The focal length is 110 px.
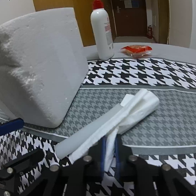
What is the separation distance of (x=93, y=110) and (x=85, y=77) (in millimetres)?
101

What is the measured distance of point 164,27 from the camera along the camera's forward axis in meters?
1.75

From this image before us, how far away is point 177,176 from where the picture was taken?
0.146 feet

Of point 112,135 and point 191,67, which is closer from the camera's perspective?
point 112,135

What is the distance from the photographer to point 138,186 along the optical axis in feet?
0.15

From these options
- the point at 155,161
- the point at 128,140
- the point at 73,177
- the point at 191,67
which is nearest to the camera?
the point at 73,177

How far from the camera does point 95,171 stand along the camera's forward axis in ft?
0.21

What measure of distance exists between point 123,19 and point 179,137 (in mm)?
3810

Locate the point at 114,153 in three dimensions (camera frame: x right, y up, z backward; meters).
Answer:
(0.017, -0.060, -0.107)

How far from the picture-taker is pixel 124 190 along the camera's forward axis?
0.08 metres

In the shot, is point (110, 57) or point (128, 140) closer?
point (128, 140)

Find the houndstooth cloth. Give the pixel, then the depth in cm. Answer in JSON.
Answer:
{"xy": [171, 116], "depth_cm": 12.8}

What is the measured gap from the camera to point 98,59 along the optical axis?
0.31 metres

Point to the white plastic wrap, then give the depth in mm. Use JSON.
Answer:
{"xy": [127, 116], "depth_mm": 120}

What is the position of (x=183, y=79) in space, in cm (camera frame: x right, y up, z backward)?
(17.6, 4.4, -17.6)

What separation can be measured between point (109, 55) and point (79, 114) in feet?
0.63

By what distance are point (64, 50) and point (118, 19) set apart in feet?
12.23

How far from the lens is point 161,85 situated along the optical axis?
6.96 inches

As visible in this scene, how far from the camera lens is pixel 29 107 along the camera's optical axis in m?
0.13
